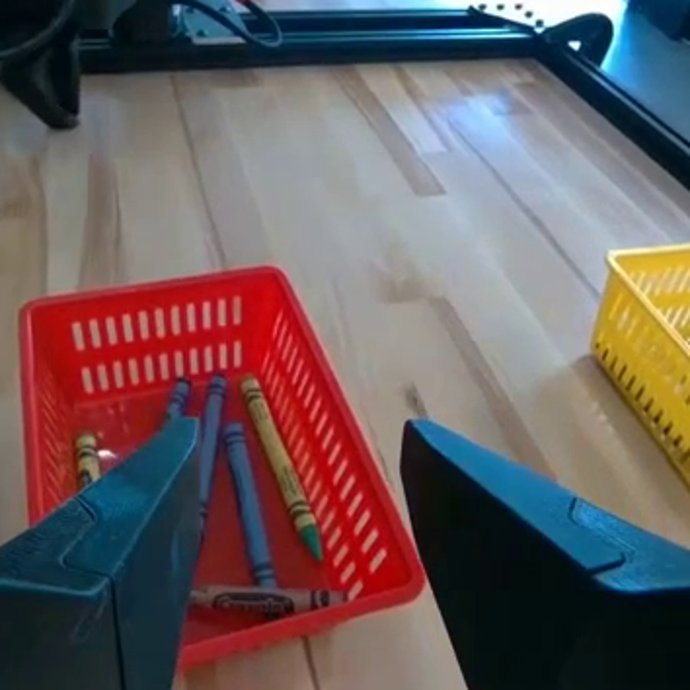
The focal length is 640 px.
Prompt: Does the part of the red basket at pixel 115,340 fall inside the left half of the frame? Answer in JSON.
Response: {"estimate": "yes"}

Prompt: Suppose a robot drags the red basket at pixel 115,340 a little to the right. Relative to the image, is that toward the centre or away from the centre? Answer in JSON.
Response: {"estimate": "toward the centre"}

